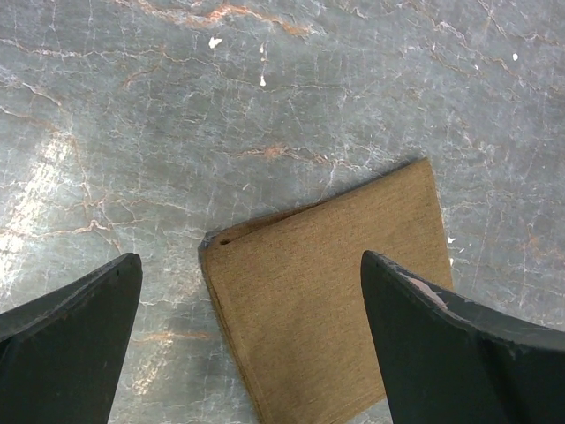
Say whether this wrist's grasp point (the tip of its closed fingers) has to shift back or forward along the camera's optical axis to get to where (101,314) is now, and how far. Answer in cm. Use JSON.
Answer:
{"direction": "back", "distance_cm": 4.3}

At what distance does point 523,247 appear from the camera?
481 millimetres

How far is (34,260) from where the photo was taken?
259 mm

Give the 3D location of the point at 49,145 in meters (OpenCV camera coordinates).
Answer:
(-0.160, -0.046, 0.250)

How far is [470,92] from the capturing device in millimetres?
400

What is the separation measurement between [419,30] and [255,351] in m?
0.331

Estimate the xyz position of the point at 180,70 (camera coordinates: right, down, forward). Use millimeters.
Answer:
(-76, -105, 278)

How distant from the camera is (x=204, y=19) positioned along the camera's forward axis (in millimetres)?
280

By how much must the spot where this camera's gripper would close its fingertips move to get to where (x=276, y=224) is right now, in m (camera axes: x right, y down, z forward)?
(0.008, -0.008, 0.177)

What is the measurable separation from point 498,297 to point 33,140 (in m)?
0.510

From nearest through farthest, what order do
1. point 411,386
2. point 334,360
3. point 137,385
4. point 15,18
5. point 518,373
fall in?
point 518,373 → point 411,386 → point 15,18 → point 137,385 → point 334,360

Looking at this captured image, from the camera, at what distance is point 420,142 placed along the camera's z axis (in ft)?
1.265

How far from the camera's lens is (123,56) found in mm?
261

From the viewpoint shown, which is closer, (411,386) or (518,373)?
(518,373)

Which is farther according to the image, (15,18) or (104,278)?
(15,18)

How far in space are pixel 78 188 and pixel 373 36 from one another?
0.277 meters

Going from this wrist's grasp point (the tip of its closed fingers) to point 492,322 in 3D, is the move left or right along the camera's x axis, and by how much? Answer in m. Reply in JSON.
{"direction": "right", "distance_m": 0.058}

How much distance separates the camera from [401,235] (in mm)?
383

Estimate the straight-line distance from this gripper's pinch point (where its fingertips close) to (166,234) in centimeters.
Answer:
16.6

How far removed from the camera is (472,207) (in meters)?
0.432

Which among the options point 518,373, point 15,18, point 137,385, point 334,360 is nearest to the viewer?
point 518,373

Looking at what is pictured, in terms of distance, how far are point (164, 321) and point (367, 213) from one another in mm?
203

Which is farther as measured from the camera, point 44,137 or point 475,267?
point 475,267

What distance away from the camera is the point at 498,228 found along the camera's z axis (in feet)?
1.494

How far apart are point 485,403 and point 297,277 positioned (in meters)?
0.276

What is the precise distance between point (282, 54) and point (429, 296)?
0.259 m

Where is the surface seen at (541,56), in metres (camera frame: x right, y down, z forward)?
(0.280, -0.169, 0.434)
